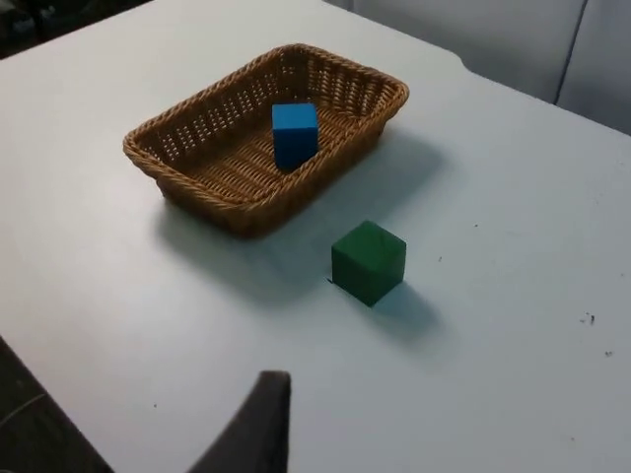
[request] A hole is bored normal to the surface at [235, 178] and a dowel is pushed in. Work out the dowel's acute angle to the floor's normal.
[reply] Approximately 1°.
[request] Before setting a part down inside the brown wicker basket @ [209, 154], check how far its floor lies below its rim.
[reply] Approximately 60 millimeters.
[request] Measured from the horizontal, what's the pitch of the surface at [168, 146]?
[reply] Approximately 72°.
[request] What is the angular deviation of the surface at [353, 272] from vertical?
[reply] Approximately 1°.
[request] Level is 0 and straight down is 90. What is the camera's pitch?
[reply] Approximately 44°.
